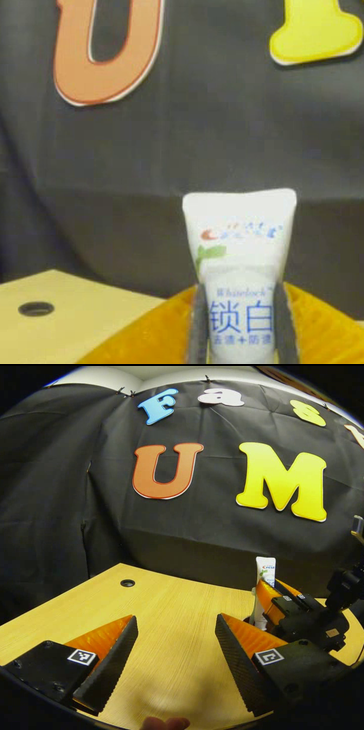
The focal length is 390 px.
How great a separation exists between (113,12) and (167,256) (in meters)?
0.421

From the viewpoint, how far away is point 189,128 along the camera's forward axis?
0.436 m

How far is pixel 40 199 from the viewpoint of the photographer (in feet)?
2.088

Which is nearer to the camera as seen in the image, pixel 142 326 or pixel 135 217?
pixel 142 326

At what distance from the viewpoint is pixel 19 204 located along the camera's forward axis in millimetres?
714

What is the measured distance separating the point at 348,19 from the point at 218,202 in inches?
11.20

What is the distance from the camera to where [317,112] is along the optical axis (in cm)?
34.6

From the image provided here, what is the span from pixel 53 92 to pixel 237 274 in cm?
58.5

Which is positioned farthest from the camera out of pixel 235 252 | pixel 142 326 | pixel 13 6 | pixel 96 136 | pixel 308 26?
pixel 13 6

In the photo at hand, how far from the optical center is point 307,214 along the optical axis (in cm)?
35.5

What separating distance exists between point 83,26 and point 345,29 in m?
0.442

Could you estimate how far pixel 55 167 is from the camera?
60.5cm

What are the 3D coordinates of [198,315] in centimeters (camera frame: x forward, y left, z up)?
(12.7, -0.4, -5.4)

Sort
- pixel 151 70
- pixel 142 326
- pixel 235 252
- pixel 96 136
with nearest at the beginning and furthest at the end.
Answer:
pixel 142 326
pixel 235 252
pixel 151 70
pixel 96 136

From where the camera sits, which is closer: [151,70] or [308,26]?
[308,26]

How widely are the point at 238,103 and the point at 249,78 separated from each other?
0.033 meters

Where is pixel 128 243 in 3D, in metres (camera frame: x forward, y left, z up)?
(0.510, 0.074, -0.096)

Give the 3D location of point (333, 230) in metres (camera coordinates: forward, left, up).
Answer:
(0.343, -0.143, -0.057)

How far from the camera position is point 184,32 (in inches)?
17.65

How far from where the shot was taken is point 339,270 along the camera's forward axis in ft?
1.138

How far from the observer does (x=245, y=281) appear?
14.1 centimetres

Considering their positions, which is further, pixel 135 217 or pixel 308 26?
pixel 135 217

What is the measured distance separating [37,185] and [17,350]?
0.359m
